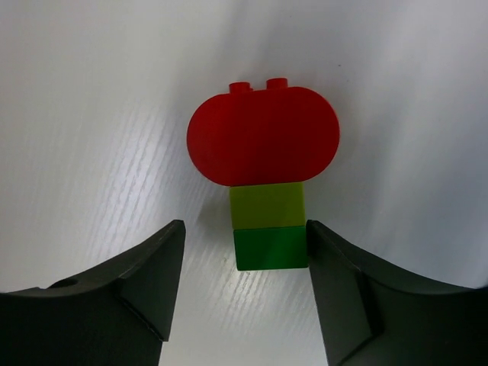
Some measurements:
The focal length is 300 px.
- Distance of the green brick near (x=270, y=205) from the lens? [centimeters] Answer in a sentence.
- Looking through the camera, the green brick near (x=270, y=205) is about 12.6 centimeters away.
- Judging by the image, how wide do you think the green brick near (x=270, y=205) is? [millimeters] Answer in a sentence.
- The true width of the green brick near (x=270, y=205) is 18 millimeters.
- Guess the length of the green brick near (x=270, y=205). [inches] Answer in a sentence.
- In the real world, the longest dimension of the green brick near (x=270, y=205) is about 1.2 inches.
